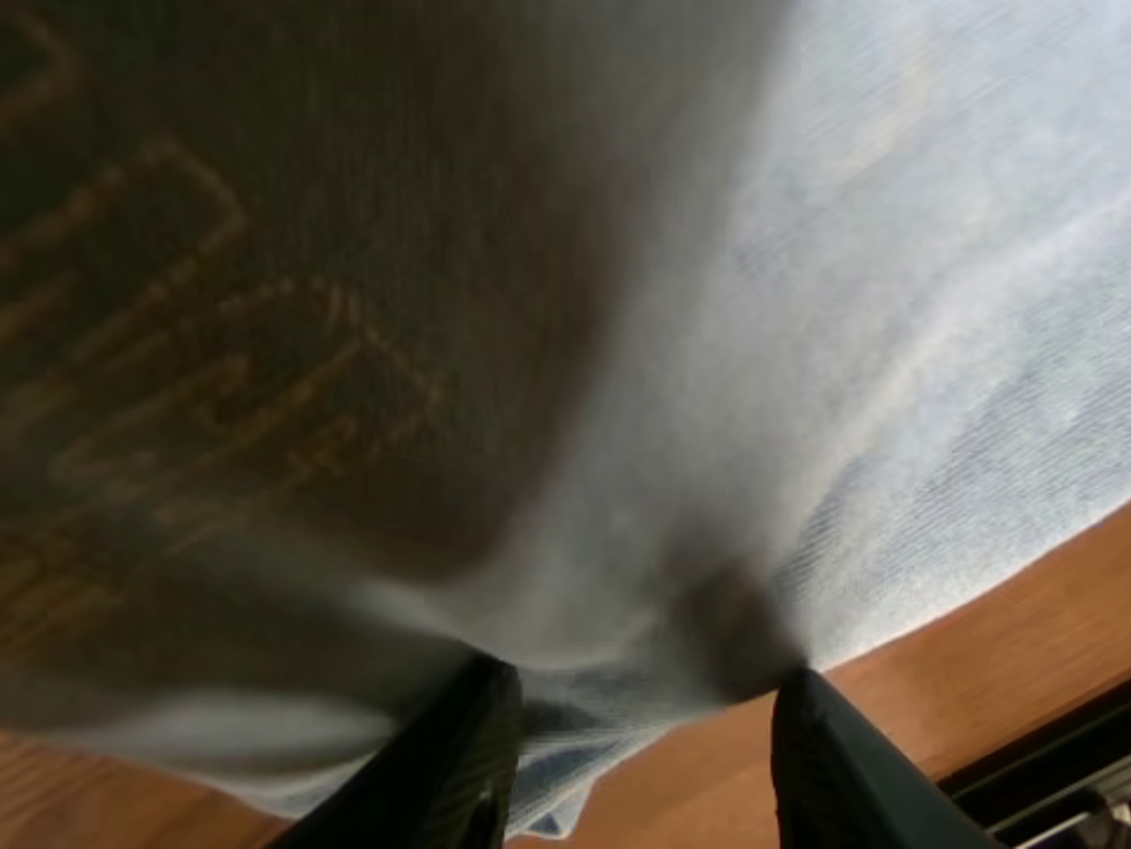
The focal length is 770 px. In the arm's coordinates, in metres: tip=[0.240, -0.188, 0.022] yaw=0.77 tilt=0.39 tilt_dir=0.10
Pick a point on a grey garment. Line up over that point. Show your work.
Grey garment: pixel (835, 274)
Going straight down, the gripper lands at: (624, 633)
Gap right in the image ≈ 0.026 m
Gap up in the image ≈ 0.047 m
Image right, in the arm's axes = (cos(yaw), sin(yaw)) = (cos(0.77), sin(0.77)) = (0.718, 0.696)
Image up, in the arm's axes = (-sin(yaw), cos(yaw)) = (-0.696, 0.718)
Move = gap right · image right + gap up · image up = 0.026 · (0.718, 0.696) + 0.047 · (-0.696, 0.718) = (-0.014, 0.052) m
Target = tip + move = (0.240, -0.188) + (-0.014, 0.052) = (0.226, -0.136) m
Distance to move = √((-0.014)² + 0.052²) = 0.054 m
Lined up before moving (within 0.02 m)? 0.054 ≥ 0.02, so no
